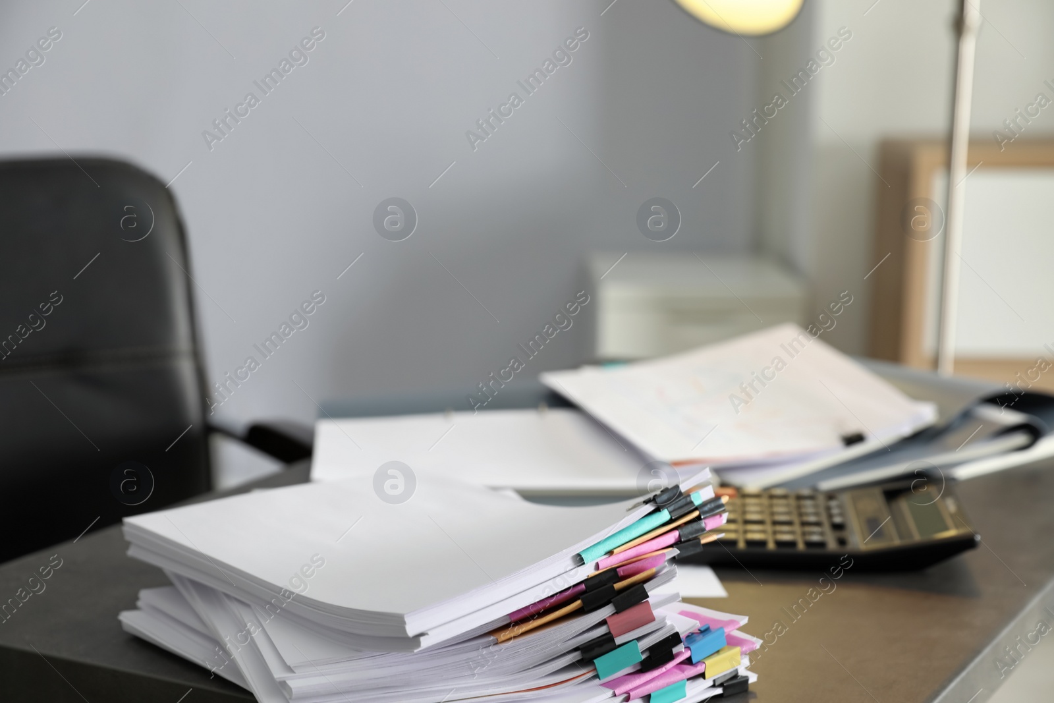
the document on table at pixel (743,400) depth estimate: 1104 mm.
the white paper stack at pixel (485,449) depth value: 1027 mm.
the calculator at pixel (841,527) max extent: 176 mm.
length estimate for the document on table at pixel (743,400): 300 mm.
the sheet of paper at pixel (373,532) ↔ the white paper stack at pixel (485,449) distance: 252 mm.
